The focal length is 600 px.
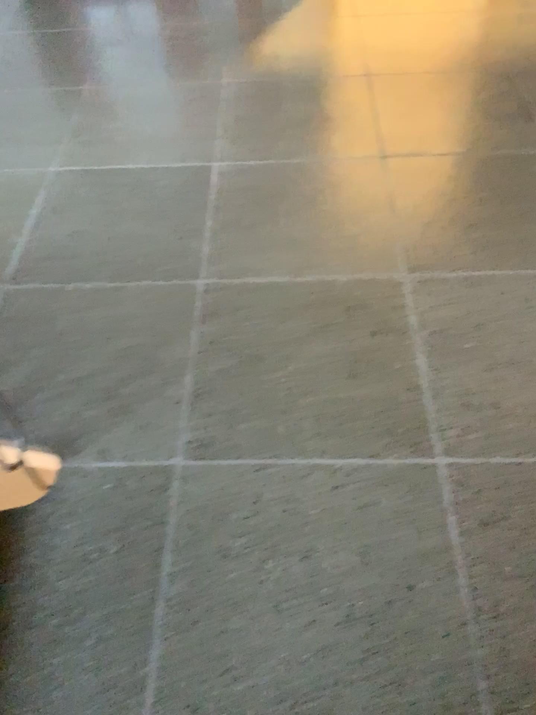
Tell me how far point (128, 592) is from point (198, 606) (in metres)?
0.17

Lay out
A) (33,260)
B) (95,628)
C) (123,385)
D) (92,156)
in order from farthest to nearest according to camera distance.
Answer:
(92,156), (33,260), (123,385), (95,628)

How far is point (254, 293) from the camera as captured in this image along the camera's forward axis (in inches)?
77.6

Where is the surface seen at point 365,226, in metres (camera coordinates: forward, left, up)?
(2.16, -0.36, 0.45)

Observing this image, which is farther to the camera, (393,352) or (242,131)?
(242,131)

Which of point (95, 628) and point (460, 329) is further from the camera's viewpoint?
point (460, 329)

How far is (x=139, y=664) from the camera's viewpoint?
4.15 feet

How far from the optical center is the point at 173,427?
1650 millimetres

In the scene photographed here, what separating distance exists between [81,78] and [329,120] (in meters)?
1.33

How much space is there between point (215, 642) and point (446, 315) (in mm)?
1150

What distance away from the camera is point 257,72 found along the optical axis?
2967 millimetres

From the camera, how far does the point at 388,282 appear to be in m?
1.97

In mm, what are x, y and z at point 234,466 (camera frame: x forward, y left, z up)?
(1562, 84, -304)

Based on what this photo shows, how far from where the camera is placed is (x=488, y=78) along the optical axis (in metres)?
2.83

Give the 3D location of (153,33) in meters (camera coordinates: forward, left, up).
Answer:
(3.31, 0.63, 1.75)

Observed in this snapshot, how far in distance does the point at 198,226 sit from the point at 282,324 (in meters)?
0.59

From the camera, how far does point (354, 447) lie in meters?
1.58

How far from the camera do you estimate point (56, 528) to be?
147cm

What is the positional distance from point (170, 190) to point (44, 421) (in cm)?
111

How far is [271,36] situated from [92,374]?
232cm

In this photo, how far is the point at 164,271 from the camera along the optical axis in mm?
2068

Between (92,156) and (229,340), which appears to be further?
(92,156)

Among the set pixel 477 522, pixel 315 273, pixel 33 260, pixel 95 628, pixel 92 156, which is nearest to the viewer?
pixel 95 628
